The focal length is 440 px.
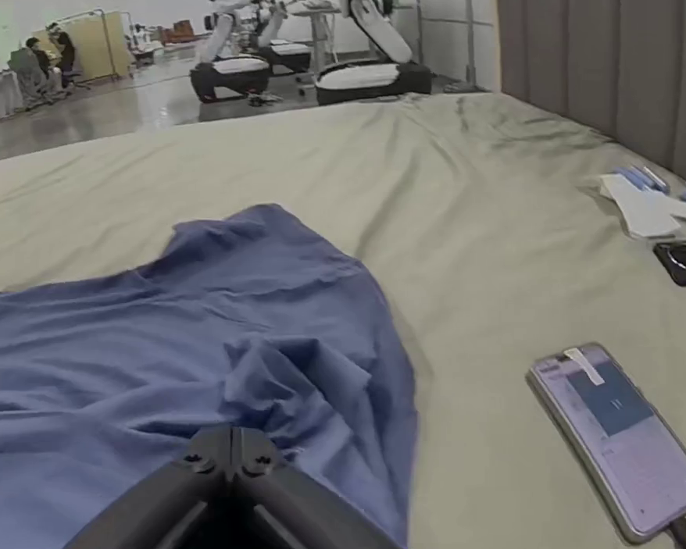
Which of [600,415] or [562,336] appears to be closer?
[600,415]

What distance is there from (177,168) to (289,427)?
0.609 meters

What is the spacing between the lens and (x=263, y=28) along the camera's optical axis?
4.614 metres

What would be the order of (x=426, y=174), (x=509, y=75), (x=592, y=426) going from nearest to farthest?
(x=592, y=426), (x=426, y=174), (x=509, y=75)

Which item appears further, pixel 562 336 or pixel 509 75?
pixel 509 75

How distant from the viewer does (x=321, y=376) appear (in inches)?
11.07

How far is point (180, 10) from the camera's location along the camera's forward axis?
667.9 cm

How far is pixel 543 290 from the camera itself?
0.391 meters

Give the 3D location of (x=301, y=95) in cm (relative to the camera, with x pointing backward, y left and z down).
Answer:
(-365.2, 30.8, -154.7)

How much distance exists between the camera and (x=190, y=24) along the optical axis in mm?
6824

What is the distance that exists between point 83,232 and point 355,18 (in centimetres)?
243.2

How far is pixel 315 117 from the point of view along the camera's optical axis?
3.269 feet

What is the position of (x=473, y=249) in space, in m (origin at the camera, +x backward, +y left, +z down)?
(-0.453, -0.135, -0.024)

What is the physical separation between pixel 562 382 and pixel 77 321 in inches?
15.93

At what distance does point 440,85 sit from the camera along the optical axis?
349.1 centimetres

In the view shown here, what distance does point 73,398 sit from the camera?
0.274 metres

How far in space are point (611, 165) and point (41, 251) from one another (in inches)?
33.86

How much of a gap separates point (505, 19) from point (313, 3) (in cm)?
321.7

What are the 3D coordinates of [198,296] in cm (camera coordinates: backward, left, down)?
(-39.0, 13.1, 2.1)

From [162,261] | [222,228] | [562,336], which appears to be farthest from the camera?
[222,228]

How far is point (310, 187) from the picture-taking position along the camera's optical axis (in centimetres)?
61.2

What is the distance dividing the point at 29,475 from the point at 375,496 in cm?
20.9

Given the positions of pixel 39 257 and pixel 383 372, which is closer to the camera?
pixel 383 372
